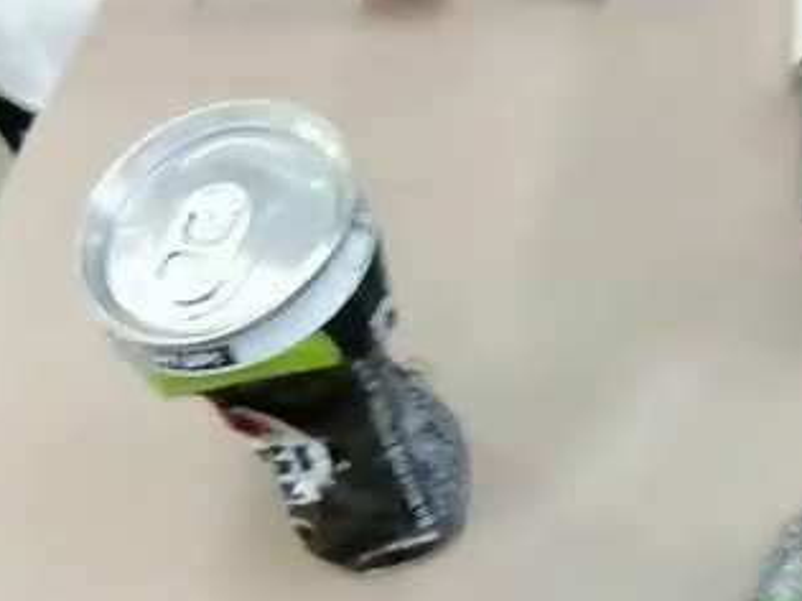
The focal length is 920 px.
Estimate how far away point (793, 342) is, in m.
0.269
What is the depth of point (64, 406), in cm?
29.3
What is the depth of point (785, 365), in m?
0.267
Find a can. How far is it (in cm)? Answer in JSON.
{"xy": [232, 248], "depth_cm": 15.5}
